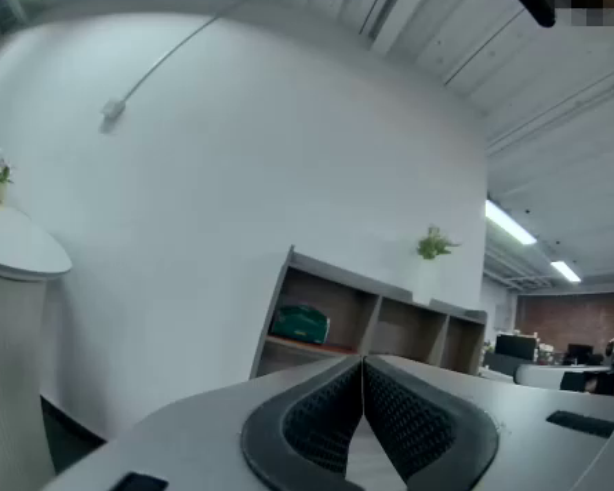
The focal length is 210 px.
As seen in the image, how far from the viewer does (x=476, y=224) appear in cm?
90.3

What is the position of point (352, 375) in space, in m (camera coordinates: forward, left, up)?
(0.090, -0.020, -0.065)

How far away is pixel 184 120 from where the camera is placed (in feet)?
2.530

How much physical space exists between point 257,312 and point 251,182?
0.456 metres

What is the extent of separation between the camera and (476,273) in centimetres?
83.9

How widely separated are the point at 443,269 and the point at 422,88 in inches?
47.35

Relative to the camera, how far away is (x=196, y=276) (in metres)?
0.677

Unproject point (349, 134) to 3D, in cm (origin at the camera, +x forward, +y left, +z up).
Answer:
(87.3, -17.6, 50.8)

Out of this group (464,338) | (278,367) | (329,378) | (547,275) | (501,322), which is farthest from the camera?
(501,322)

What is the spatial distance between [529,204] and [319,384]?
10.245 feet

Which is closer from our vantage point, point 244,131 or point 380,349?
point 380,349

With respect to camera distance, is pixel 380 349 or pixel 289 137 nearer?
pixel 380 349

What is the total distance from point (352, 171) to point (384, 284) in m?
0.485

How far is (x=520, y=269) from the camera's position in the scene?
2.807 metres

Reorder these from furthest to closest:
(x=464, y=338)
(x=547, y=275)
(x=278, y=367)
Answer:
(x=547, y=275) > (x=464, y=338) > (x=278, y=367)

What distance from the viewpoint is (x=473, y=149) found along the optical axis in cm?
103.0

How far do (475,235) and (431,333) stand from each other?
62.5 cm

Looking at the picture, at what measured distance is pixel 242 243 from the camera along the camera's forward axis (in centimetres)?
71.7

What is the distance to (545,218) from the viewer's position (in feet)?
5.350

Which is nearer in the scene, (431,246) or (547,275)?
(431,246)

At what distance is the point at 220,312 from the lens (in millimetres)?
664

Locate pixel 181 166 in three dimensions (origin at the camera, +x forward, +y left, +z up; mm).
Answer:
(737, 478, 293)

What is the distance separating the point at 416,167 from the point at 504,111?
48.24 inches
